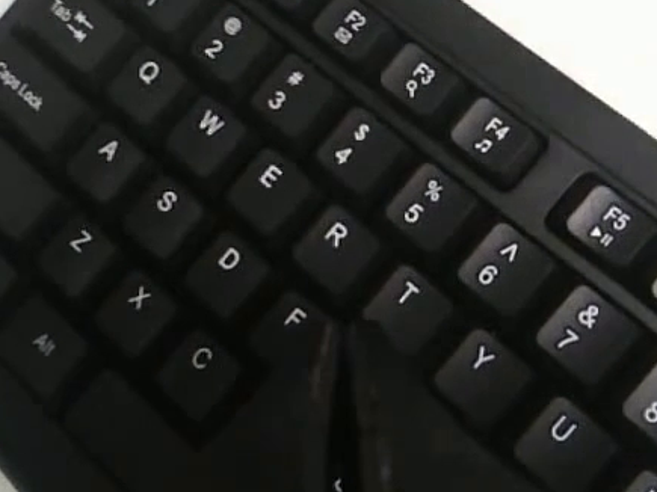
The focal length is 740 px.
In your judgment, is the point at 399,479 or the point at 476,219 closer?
the point at 399,479

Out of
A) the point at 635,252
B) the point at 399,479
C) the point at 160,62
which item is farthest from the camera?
the point at 160,62

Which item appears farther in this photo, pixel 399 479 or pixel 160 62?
pixel 160 62

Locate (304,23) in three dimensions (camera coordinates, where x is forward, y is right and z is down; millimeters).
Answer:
(160, -5, -49)

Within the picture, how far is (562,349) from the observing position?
14.3 cm

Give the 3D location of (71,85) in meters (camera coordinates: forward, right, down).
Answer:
(0.171, -0.059, -0.037)

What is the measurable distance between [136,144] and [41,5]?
0.04 metres

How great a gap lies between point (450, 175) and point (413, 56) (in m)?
0.03

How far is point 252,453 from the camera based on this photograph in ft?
0.25

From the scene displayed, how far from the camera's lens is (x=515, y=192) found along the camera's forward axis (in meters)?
0.15

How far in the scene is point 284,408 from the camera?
0.287 feet

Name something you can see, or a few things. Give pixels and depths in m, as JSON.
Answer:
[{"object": "black keyboard", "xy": [213, 123], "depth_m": 0.162}]

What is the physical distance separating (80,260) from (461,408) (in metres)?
0.09

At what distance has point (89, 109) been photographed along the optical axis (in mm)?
168

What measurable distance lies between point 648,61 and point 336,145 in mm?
75

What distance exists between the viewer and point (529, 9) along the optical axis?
0.566 ft

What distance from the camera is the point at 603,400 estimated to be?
0.463ft

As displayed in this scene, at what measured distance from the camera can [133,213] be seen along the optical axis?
16.3cm
